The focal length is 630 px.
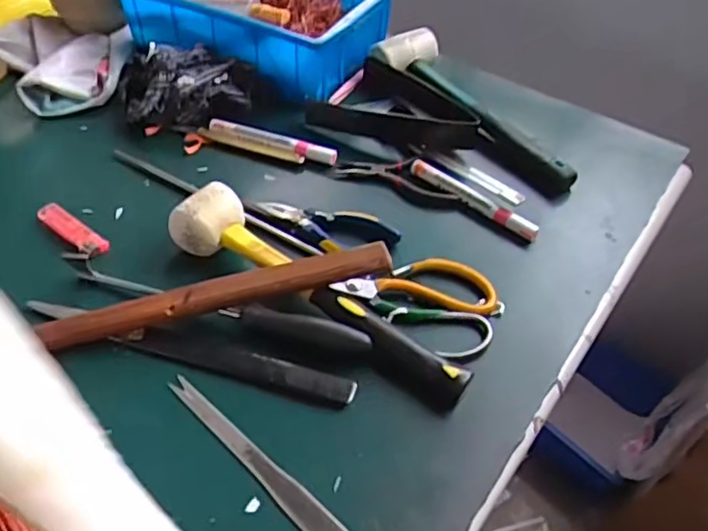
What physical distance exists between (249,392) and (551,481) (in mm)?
894

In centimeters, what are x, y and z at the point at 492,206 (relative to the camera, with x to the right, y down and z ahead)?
(13.1, -5.6, 60.4)

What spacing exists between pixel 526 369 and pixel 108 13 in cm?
67.4

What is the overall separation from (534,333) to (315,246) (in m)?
0.20

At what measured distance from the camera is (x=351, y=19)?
692mm

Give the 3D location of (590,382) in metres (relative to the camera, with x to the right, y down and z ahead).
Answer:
(0.494, 0.245, 1.330)

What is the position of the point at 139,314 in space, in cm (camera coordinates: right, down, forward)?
(-16.3, 3.7, 47.7)

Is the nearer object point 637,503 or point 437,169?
point 437,169

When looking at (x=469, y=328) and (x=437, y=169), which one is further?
(x=437, y=169)

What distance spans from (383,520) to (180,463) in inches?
5.62

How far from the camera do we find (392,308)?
0.52m

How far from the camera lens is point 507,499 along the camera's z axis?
1218mm

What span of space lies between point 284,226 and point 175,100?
0.20m

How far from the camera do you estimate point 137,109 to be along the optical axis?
0.67 m

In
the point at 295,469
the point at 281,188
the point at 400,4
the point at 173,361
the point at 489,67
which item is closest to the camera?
the point at 295,469

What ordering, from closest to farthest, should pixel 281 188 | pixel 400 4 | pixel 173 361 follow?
pixel 173 361
pixel 281 188
pixel 400 4

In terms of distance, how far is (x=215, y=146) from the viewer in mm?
662

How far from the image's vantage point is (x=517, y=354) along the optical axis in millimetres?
519

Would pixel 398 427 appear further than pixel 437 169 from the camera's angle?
No

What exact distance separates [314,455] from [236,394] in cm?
7.5

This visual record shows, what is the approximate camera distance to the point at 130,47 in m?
0.77

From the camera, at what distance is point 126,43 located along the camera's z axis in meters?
0.78

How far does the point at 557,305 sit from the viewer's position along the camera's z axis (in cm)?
54.8
